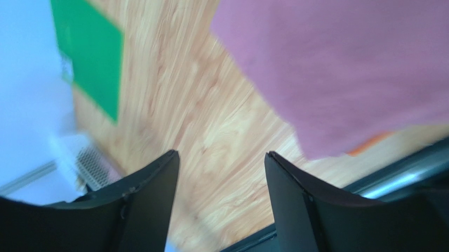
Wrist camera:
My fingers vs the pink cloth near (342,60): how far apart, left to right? With respect to the gripper tips, the lateral displacement of the pink cloth near (342,60) is 5.0 in to the right.
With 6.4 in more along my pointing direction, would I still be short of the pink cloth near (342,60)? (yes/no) No
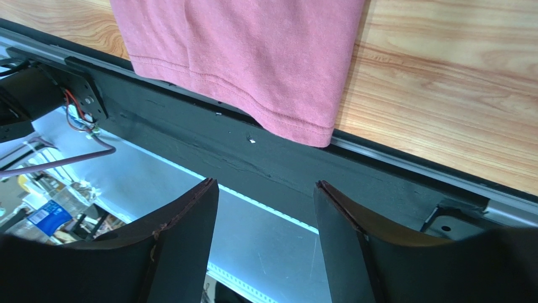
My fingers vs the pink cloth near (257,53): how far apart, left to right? With respect to the gripper tips, the lateral displacement of the pink cloth near (257,53) is 0.2 in to the left.
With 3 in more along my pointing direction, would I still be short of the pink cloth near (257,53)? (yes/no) Yes
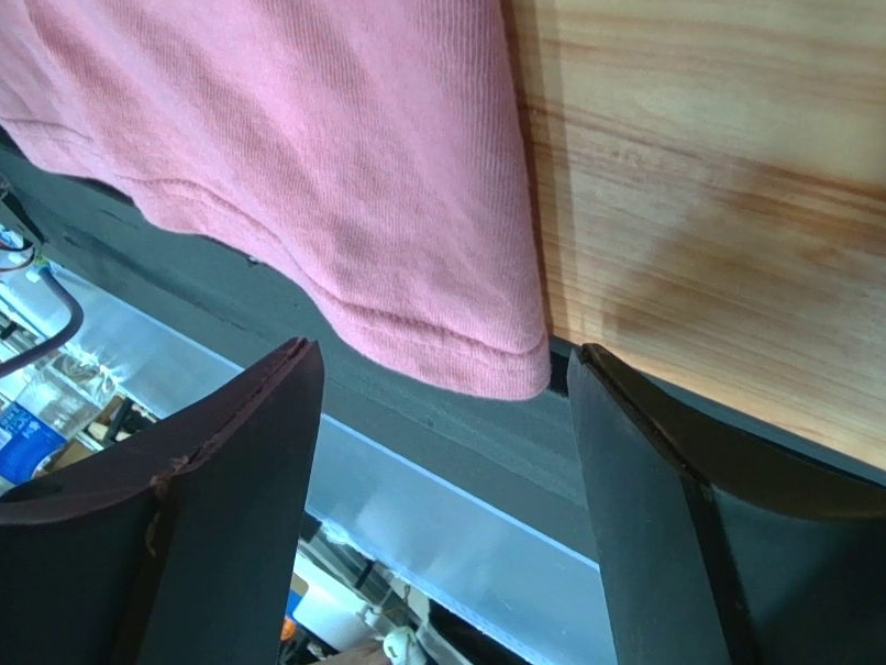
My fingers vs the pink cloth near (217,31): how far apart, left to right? With respect to the gripper tips, the lateral displacement of the pink cloth near (217,31) is 1.6 in to the left.
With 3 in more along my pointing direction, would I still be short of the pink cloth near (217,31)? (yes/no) No
